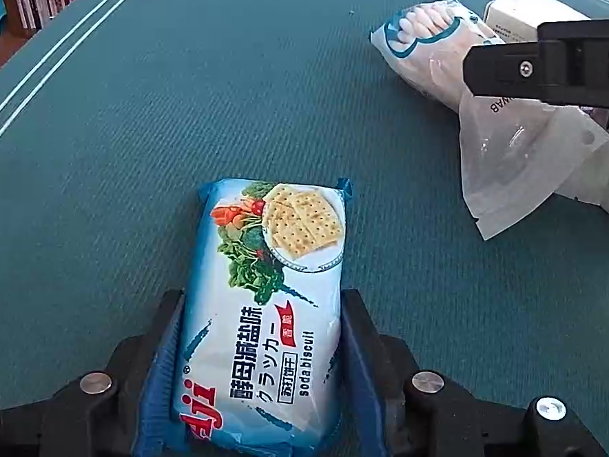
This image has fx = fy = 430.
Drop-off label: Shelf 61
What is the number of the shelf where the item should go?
The item should go on shelf 61.
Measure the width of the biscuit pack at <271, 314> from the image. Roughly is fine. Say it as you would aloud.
four centimetres
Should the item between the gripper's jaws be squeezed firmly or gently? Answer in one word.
Gently
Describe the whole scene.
A blue and white Aji soda biscuit packet sits between the dark jaws of a gripper, above a dark teal surface with two white lines in one corner. At the upper right are a crumpled, partly clear packet, part of a white box and a black bar-shaped part with a screw.
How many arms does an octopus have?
An octopus has eight arms.
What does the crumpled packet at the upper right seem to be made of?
It seems to be made of thin, partly see-through plastic.
